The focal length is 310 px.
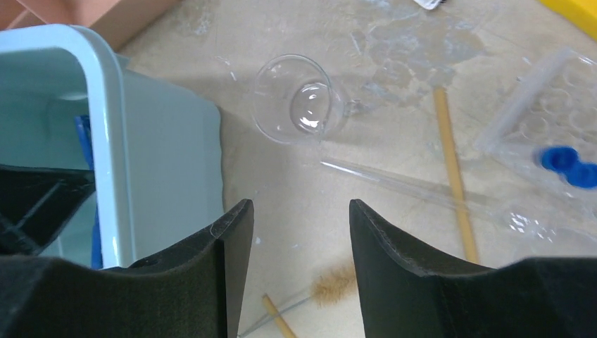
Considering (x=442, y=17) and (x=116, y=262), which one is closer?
(x=116, y=262)

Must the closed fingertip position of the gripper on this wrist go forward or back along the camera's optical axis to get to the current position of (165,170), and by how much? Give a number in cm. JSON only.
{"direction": "forward", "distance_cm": 5.1}

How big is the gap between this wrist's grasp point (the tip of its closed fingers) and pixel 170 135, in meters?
0.116

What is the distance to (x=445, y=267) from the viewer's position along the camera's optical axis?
6.6 centimetres

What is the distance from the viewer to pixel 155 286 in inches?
2.04

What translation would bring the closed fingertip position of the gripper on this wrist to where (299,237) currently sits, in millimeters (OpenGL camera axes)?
(-3, -43, -132)

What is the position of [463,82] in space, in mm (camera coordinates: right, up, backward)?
(120, 69, -229)

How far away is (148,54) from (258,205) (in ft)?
0.626

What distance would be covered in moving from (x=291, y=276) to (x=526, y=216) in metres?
0.199

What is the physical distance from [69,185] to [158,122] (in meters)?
0.105

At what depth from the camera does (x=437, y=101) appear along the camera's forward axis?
0.235 m

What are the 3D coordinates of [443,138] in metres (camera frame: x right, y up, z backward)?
(0.108, 0.028, -0.237)

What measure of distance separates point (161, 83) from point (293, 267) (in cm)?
19.0

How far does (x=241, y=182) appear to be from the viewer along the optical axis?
0.960ft

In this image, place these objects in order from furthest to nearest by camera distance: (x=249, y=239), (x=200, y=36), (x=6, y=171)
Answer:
(x=200, y=36)
(x=6, y=171)
(x=249, y=239)

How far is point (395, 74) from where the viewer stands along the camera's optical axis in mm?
242

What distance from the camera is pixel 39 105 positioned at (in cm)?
28.5

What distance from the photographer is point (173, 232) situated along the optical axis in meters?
0.210

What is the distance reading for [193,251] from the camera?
0.082 metres

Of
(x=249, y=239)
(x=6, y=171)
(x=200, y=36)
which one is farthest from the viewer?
(x=200, y=36)

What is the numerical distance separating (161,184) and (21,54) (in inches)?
3.99

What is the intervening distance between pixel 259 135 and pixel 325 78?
78mm

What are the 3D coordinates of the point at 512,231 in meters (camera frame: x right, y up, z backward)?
(0.159, -0.044, -0.230)

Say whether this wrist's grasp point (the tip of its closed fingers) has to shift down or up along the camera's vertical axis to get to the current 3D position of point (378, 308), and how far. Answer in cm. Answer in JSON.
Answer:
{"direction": "down", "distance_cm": 2.6}

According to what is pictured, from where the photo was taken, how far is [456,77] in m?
0.230

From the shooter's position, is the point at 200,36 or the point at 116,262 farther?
the point at 200,36
